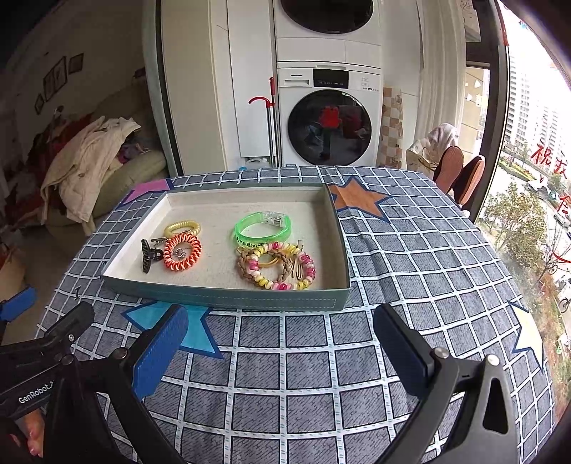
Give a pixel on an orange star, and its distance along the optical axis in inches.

(x=357, y=198), 14.6 in

